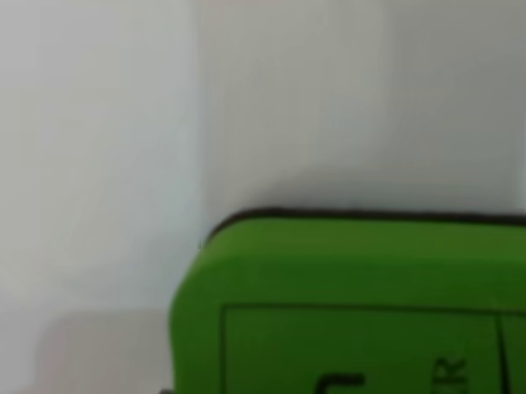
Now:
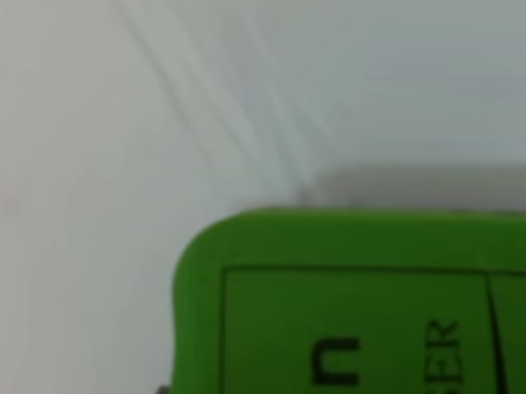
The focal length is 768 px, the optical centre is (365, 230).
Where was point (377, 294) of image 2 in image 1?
moved
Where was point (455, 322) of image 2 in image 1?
moved
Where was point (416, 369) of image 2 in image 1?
moved
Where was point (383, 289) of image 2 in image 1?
moved
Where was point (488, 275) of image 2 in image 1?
moved
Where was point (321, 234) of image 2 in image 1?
moved
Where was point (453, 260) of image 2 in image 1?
moved
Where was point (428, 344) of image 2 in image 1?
moved
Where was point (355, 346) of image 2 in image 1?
moved
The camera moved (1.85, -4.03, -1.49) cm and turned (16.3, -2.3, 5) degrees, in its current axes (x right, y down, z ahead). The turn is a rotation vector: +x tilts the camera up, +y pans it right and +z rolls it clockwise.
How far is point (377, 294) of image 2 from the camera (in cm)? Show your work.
In image 1: it moved, so can't triangulate
Estimated depth ≈ 8.9 cm
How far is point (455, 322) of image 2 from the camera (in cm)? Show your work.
In image 1: it moved, so can't triangulate
Estimated depth ≈ 9.0 cm
